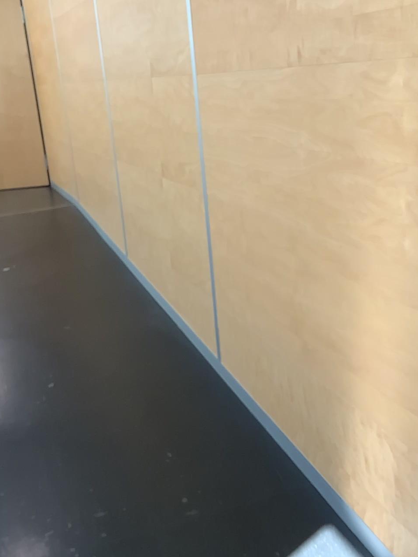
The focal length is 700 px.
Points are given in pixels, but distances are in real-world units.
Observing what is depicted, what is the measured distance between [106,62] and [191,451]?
98.7 inches

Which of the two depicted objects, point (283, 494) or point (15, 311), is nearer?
point (283, 494)

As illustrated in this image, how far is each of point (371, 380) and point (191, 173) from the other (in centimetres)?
144

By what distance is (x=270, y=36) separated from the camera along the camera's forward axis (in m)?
2.17

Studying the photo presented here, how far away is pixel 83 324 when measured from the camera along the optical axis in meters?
3.86

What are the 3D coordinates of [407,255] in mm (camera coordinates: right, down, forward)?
(485, -56, 1740)

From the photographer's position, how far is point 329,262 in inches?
83.2

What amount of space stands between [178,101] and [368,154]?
1534 millimetres

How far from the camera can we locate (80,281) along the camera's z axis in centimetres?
447

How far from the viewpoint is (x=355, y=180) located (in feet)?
6.21

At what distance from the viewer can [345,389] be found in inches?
84.7

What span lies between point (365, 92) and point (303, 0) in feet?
1.24

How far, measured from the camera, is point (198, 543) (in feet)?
7.37

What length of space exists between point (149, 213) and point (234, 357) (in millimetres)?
1202

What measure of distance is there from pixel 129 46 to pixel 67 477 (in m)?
2.23

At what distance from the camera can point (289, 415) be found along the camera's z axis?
2.59 metres

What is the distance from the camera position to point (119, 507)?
7.94 ft

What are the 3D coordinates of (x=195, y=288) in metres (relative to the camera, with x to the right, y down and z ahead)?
(-0.07, 0.05, 3.36)

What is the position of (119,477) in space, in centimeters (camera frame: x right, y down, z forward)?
(-33, 73, 257)
